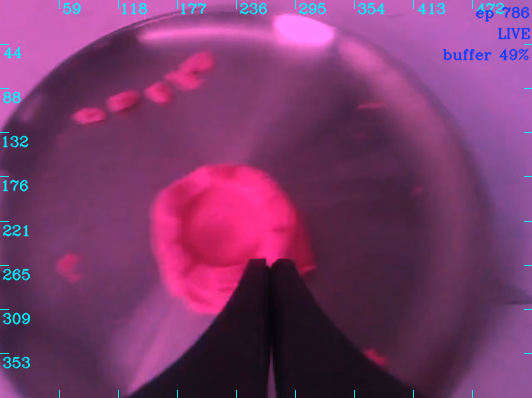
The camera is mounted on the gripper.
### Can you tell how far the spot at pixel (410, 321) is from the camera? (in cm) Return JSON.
{"answer_cm": 17.5}

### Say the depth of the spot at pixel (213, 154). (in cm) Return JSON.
{"answer_cm": 22.2}

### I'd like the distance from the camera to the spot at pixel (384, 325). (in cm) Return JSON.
{"answer_cm": 17.5}

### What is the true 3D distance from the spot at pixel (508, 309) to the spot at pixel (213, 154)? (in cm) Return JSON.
{"answer_cm": 15.5}

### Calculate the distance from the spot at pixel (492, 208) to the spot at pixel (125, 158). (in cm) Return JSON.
{"answer_cm": 18.9}

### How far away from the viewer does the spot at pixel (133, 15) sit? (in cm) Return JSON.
{"answer_cm": 27.8}

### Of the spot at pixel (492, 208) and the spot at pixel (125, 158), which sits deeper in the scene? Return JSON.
{"answer": "spot at pixel (125, 158)"}

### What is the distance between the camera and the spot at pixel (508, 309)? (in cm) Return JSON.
{"answer_cm": 17.3}

